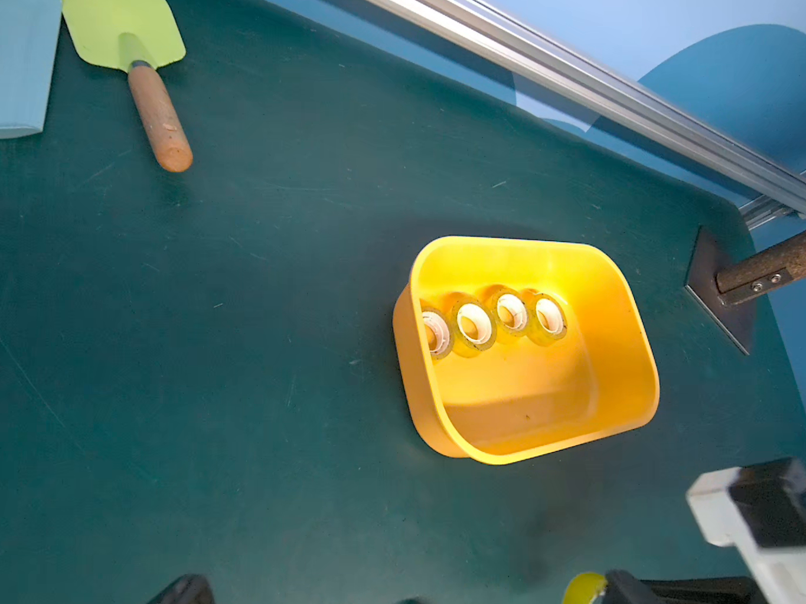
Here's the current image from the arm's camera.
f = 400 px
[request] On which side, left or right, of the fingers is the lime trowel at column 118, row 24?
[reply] left
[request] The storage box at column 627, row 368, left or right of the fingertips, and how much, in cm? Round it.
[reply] right by 21 cm
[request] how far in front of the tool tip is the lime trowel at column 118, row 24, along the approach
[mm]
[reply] about 299 mm
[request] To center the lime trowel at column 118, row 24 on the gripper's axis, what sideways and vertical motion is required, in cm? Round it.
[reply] left by 21 cm, then up by 15 cm
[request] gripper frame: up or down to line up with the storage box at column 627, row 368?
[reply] down
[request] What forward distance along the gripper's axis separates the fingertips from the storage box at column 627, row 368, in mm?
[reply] about 267 mm
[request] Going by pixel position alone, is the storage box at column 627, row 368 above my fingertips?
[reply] yes
